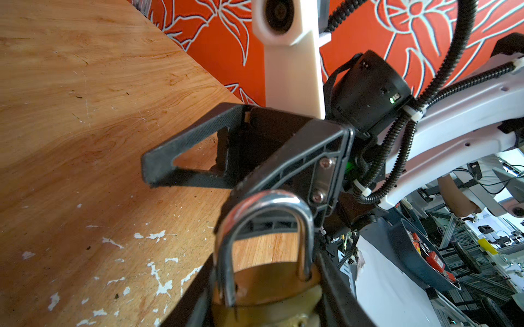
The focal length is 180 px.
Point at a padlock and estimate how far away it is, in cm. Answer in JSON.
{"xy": [271, 294], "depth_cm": 7.2}
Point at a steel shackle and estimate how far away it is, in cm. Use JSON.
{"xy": [233, 224], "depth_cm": 6.0}
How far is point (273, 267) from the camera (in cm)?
8.4
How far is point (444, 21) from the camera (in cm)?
45.8
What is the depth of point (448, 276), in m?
0.592
